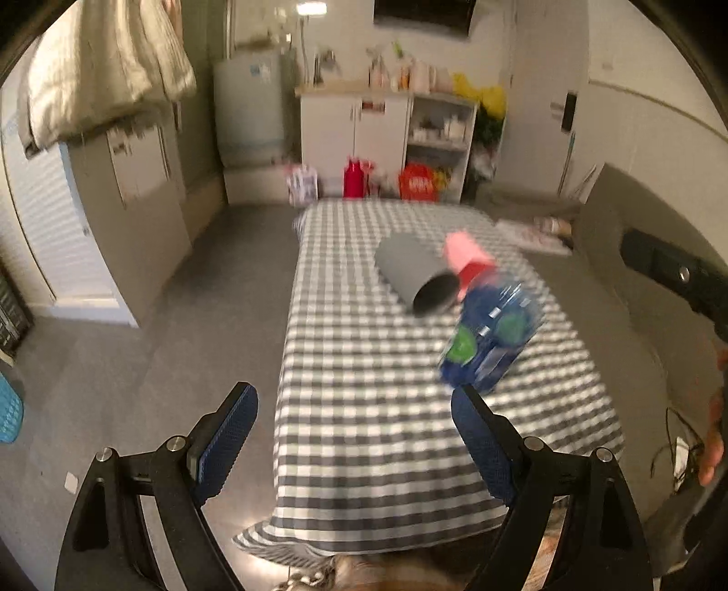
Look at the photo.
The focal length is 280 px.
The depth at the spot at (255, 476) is 0.61 m.
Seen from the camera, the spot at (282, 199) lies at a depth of 1.78 m.
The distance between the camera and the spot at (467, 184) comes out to 1.98 m.
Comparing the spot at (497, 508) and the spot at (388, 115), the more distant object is the spot at (388, 115).
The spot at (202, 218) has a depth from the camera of 1.49 m.
